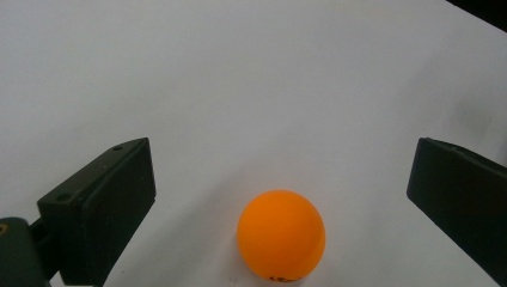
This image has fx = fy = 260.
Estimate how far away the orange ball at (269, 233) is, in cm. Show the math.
Physical size ~ 4.0 cm
Opposite edges: (236, 229), (326, 242)
Size in the image = sqrt((326 - 236)**2 + (242 - 229)**2) = 91 px
Depth = focal length * physical size / size in the image = 260 * 4.0 / 91 = 11.4 cm
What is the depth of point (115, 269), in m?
0.119
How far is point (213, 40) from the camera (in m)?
0.210
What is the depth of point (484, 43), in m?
0.280
